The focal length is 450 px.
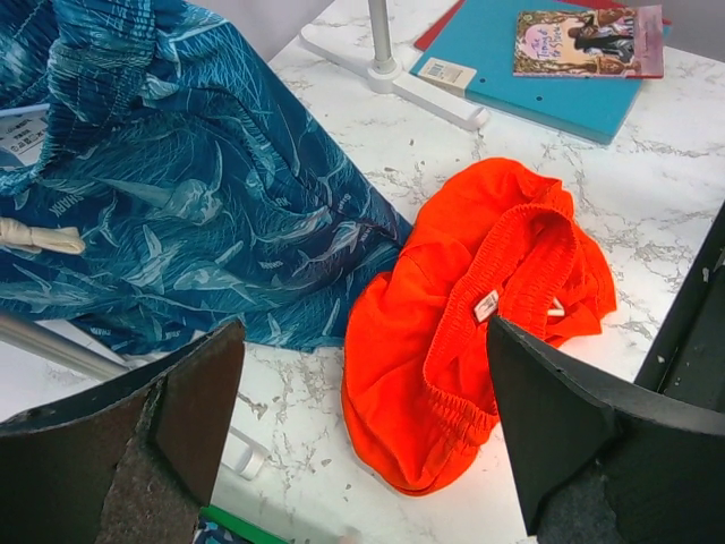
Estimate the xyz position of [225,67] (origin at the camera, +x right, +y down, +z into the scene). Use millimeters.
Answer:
(-73, -106, 226)

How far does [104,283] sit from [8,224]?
128 millimetres

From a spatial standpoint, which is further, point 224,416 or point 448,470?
point 448,470

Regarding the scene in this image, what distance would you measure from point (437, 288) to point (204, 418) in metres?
0.38

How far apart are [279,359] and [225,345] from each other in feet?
1.33

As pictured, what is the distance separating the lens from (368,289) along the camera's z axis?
467 millimetres

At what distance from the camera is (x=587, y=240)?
1.730 ft

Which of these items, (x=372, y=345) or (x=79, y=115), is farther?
(x=372, y=345)

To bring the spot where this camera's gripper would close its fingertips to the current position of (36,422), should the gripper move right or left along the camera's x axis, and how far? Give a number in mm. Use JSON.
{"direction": "left", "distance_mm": 50}

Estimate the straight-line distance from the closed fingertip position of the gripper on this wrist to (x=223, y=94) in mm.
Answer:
167

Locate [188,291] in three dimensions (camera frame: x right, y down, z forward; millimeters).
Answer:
(-174, 17, 428)

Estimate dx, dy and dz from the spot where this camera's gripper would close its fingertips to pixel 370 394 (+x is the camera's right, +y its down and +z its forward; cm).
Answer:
(0.4, 10.3, 29.6)

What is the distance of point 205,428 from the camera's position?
0.11 metres

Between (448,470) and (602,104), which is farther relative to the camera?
(602,104)

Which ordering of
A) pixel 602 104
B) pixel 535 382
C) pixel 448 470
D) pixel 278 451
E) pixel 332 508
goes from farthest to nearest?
pixel 602 104 → pixel 278 451 → pixel 332 508 → pixel 448 470 → pixel 535 382

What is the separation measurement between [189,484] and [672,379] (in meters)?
0.50

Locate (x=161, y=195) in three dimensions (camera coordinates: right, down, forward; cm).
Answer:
(-15.5, -5.9, 33.0)

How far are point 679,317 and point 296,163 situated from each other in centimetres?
45.6

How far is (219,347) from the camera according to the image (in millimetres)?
125

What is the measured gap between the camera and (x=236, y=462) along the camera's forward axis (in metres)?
0.46

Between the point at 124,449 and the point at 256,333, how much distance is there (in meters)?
0.45

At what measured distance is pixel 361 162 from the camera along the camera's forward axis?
637 mm

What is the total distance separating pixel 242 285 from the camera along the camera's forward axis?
1.441ft

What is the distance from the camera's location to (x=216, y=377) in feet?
0.40

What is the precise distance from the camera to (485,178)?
21.45 inches

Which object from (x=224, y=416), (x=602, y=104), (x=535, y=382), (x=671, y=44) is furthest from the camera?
(x=671, y=44)

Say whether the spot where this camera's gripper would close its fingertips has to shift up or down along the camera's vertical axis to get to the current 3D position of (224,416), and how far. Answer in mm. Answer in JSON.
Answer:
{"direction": "down", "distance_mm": 23}
